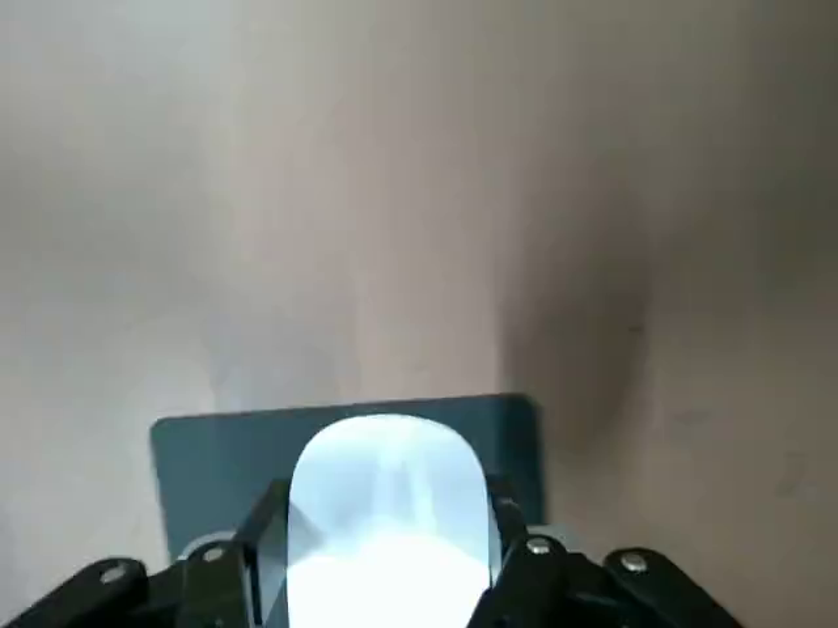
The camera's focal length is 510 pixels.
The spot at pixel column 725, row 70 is 0.000 m above the tabletop.
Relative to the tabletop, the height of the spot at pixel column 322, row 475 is 0.109 m.
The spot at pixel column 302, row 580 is 0.113 m above the tabletop.
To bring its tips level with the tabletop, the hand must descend 0.099 m.
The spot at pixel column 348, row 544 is 0.111 m above the tabletop.
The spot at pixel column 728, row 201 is 0.000 m above the tabletop.
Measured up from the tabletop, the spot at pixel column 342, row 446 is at 0.107 m.
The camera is 0.247 m above the tabletop.
